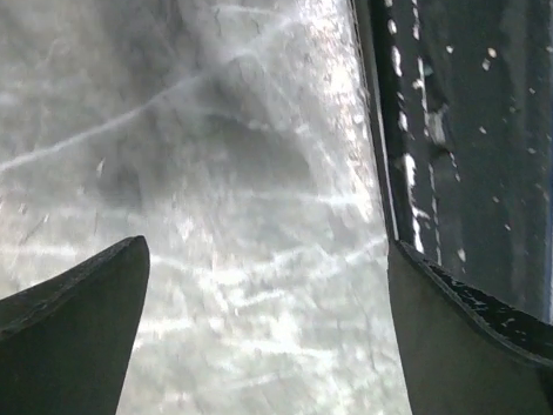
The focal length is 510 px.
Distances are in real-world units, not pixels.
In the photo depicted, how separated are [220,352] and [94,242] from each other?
0.068m

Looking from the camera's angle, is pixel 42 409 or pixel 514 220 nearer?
pixel 42 409

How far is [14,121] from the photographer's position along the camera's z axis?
0.483 feet

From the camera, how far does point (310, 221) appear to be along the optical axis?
18.6 centimetres

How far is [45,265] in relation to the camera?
0.555 ft

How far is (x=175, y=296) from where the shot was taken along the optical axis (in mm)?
186

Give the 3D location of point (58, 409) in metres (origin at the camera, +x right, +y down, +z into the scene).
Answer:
(-0.040, 0.037, 0.094)

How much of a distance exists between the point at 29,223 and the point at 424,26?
142 mm

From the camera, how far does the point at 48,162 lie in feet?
0.508

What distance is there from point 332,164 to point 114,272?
0.086 m

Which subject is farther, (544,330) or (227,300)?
(227,300)

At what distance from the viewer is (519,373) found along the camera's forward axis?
66mm

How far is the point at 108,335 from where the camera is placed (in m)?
0.119

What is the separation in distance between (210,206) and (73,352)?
0.265 ft

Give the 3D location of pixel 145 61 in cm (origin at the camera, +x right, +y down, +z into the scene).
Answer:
(-3.8, -4.3, 14.8)

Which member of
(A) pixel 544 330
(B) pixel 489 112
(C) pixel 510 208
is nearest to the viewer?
(A) pixel 544 330

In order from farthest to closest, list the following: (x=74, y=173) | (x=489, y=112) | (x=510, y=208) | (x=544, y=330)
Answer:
(x=510, y=208) > (x=489, y=112) > (x=74, y=173) > (x=544, y=330)

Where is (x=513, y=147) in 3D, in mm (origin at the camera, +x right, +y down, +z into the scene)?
(90, -23, 189)

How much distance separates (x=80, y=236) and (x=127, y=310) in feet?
0.155

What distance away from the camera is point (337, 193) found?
0.183m

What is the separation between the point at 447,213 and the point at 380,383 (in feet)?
0.290

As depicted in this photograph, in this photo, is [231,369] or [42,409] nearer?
[42,409]

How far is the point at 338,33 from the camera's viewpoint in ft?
0.516
